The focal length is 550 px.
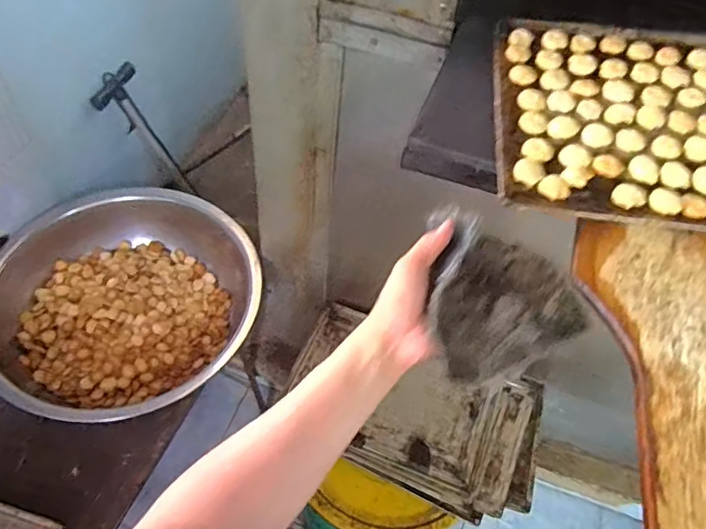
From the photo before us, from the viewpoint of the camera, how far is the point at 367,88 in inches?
37.65

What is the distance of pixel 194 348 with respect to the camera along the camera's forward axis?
132.9 centimetres

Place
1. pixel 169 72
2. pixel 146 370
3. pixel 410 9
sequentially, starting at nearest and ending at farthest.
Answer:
pixel 410 9 → pixel 146 370 → pixel 169 72

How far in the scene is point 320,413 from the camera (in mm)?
455

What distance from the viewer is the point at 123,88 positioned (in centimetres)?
162.3

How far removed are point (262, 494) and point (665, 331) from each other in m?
0.404

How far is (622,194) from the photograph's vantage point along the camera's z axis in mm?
606

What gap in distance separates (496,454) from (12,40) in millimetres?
1395

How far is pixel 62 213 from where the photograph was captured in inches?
56.84

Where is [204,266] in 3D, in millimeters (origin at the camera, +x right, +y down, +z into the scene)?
(-413, 12, 1520)

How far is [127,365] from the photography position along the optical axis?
1.265 m

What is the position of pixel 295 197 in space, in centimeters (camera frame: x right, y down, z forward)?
(-12.3, -13.5, 117.4)

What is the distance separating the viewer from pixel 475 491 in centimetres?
112.1

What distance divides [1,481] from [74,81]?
985 millimetres

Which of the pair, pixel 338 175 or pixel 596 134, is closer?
pixel 596 134

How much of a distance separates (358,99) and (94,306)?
0.845 metres

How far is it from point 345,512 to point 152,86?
4.425 ft

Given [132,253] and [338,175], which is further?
[132,253]

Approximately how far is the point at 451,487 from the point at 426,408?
179mm

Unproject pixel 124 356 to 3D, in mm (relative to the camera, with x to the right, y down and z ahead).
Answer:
(-550, 223, 1287)

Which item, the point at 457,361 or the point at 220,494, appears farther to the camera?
the point at 457,361

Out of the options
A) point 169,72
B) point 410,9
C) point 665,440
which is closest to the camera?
point 665,440

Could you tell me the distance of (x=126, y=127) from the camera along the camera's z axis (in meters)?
1.663
